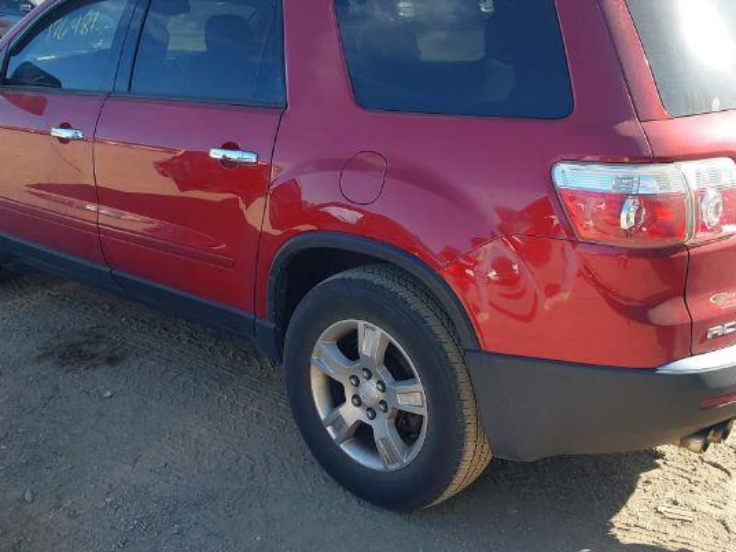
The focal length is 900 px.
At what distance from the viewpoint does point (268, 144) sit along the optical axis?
3.23 metres

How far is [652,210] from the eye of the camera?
7.98ft

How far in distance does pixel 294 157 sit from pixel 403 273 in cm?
58

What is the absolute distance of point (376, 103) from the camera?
117 inches

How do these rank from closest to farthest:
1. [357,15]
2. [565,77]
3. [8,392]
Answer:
1. [565,77]
2. [357,15]
3. [8,392]

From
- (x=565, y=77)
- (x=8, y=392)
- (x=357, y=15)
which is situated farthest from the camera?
(x=8, y=392)

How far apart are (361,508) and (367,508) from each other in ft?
0.06

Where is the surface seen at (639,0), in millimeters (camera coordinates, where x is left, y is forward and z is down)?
(-800, 2619, -813)

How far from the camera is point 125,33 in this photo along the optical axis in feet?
12.8

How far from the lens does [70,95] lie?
412 centimetres

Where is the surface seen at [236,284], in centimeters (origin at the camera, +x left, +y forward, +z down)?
(52, 354, 3)

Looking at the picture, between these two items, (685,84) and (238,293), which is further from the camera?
(238,293)

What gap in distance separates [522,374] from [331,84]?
1.20 m

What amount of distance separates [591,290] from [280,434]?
65.7 inches

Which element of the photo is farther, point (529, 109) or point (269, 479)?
point (269, 479)

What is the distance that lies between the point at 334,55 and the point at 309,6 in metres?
0.24

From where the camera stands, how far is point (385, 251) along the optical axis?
289 centimetres

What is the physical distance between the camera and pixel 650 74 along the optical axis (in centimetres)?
253

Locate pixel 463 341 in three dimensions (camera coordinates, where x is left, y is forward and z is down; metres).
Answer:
(-0.29, 2.78, 0.20)

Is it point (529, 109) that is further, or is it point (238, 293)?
point (238, 293)

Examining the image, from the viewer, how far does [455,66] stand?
2837 mm

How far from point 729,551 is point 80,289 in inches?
151

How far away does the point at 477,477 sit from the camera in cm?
314
